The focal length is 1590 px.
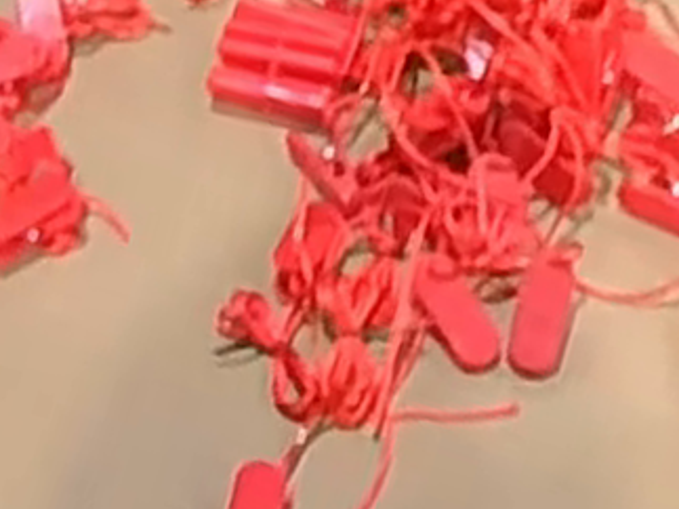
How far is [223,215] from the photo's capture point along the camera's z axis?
2.276 ft

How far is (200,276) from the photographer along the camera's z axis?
68.1 cm

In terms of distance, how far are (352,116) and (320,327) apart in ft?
0.352

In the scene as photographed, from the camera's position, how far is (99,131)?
731 mm

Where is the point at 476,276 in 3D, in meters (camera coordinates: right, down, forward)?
(0.056, 0.009, 0.664)

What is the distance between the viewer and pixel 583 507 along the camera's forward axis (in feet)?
2.061

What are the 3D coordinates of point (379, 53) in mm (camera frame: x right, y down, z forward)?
(18, -90, 718)

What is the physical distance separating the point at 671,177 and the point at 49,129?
0.909ft

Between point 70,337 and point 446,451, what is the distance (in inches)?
6.46

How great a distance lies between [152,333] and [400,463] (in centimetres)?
11.8

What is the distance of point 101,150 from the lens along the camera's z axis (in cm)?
72.5

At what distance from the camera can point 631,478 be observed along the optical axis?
24.90 inches

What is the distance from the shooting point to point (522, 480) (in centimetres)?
63.2

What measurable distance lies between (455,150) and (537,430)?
0.417 feet

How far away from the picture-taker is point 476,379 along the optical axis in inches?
25.56

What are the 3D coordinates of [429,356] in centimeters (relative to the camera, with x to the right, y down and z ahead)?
(3.6, 4.1, 65.1)

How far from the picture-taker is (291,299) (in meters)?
0.661

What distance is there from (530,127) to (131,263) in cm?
18.2
